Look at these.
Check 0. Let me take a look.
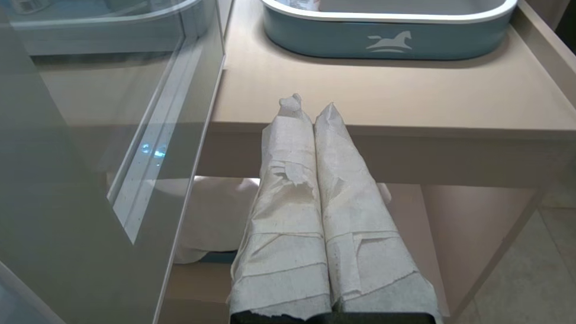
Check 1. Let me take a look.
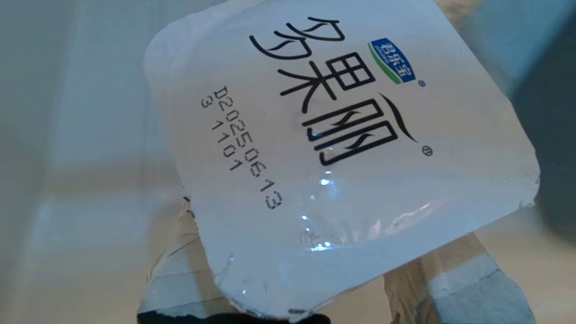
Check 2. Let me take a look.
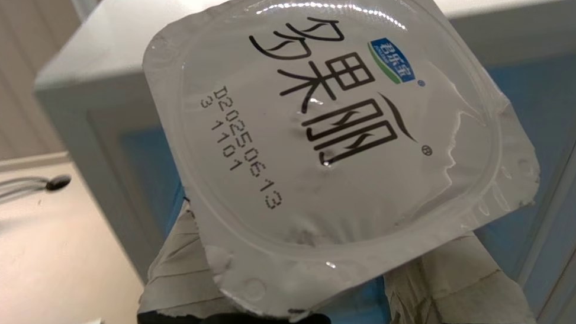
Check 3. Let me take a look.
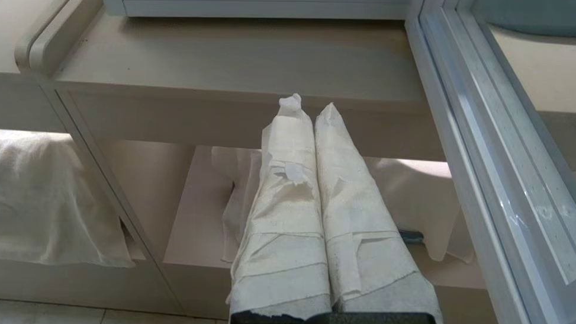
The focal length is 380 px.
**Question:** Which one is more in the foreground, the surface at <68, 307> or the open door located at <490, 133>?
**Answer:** the open door located at <490, 133>

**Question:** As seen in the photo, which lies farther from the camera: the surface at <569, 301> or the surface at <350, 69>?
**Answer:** the surface at <350, 69>

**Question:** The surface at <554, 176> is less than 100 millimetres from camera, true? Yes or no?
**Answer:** no

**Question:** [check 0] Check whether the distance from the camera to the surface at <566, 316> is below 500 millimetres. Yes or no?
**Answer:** no

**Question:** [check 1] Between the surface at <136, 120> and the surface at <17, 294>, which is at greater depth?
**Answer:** the surface at <136, 120>

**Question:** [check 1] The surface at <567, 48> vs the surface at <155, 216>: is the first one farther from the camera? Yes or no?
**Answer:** no

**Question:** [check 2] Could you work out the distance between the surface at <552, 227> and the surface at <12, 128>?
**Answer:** 1043 millimetres

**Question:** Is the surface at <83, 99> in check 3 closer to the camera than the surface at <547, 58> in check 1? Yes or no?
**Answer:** no

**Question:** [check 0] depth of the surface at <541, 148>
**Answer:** 433 millimetres

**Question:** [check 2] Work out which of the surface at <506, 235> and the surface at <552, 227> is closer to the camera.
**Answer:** the surface at <552, 227>

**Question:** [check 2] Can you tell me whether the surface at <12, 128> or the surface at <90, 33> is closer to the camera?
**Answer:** the surface at <90, 33>

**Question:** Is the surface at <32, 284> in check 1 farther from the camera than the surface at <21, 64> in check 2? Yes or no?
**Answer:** no

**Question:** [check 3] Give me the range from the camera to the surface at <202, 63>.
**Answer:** 411 millimetres

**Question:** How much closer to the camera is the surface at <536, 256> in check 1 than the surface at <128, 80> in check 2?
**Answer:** 62 millimetres

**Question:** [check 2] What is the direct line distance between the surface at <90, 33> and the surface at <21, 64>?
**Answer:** 702 millimetres

